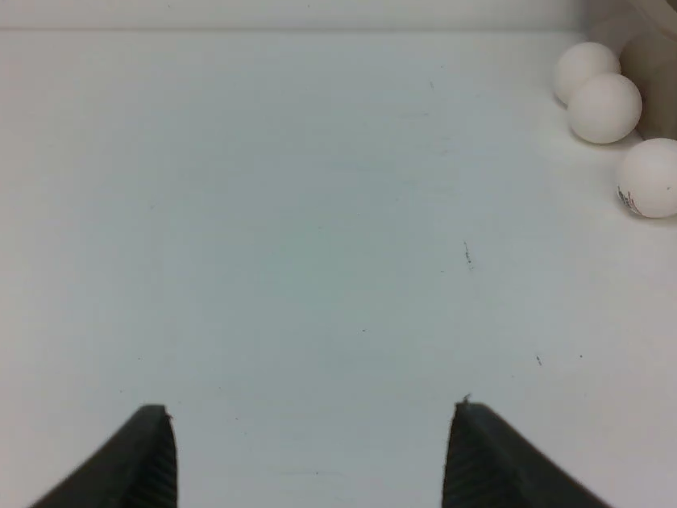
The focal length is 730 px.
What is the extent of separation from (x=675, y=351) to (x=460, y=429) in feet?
0.88

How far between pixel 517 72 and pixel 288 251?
0.891 ft

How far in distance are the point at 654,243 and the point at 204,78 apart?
0.33 meters

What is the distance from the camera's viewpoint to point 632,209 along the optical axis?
1.360 ft

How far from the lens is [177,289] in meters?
0.36

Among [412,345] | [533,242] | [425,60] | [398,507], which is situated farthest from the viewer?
[425,60]

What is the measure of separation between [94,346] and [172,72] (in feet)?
0.93

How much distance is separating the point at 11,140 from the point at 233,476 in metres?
0.30

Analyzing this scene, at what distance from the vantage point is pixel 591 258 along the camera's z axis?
0.39 metres

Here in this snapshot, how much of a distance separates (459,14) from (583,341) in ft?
1.18

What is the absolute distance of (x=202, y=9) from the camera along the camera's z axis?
596mm

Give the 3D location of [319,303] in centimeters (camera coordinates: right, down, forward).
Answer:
(-0.9, 2.4, 35.4)

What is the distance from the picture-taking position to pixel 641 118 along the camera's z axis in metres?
0.47

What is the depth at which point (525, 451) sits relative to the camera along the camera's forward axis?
0.10 meters

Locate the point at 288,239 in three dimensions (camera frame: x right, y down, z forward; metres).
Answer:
(-0.027, -0.008, 0.393)

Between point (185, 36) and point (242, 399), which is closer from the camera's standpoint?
point (242, 399)

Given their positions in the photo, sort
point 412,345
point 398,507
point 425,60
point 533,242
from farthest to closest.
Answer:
point 425,60, point 533,242, point 412,345, point 398,507

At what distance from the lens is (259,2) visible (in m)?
0.59

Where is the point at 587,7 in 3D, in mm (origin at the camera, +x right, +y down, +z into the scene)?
(190, -188, 577)

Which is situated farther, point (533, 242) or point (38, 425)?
point (533, 242)

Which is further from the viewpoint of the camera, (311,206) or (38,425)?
(311,206)

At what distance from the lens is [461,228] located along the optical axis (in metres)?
0.41

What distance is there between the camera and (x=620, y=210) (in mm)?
424
